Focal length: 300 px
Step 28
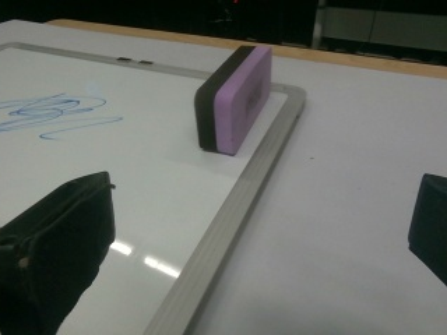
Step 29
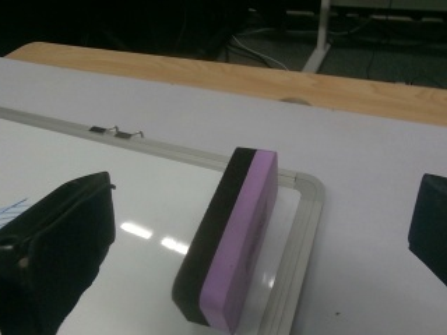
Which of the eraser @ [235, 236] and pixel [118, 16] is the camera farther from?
pixel [118, 16]
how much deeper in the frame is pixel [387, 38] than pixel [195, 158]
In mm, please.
1410
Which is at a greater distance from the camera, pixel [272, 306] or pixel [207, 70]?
pixel [207, 70]
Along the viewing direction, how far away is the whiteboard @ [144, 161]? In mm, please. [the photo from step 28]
236
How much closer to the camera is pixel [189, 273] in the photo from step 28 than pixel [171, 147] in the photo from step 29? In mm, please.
126
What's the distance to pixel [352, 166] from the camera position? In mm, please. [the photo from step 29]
262
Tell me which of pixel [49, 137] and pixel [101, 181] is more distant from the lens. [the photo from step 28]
pixel [49, 137]
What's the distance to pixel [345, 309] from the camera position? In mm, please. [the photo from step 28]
153
